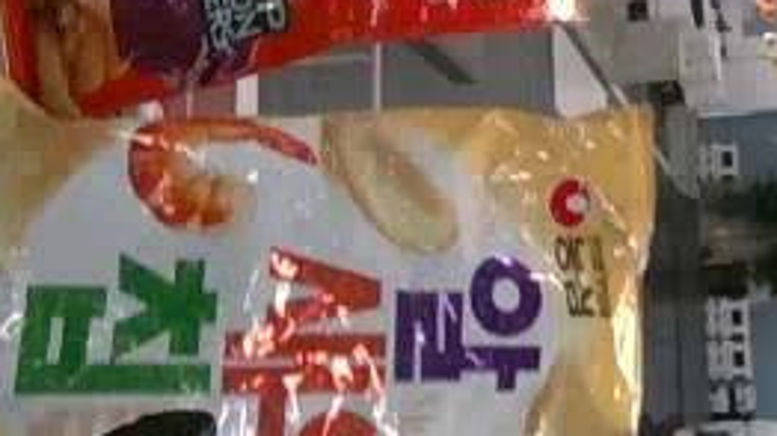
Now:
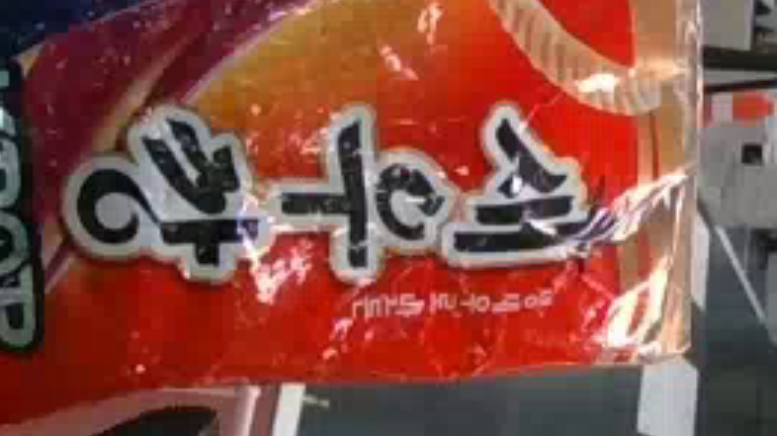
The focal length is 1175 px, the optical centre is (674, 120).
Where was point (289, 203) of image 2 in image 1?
out of view
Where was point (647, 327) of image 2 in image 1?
[568, 4]
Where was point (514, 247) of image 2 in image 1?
out of view
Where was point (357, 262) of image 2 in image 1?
out of view
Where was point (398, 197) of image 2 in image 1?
out of view
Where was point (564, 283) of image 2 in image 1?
out of view
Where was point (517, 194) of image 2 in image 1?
out of view
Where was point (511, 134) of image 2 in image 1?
out of view
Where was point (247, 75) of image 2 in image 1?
out of view
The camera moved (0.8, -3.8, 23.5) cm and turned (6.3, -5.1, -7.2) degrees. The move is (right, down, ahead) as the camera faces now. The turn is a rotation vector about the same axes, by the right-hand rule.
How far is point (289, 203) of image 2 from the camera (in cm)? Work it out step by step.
Match in image 1: out of view, so can't triangulate
Depth by eye ≈ 19.4 cm
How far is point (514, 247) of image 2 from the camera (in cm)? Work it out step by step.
Match in image 1: out of view, so can't triangulate
Depth by eye ≈ 20.6 cm
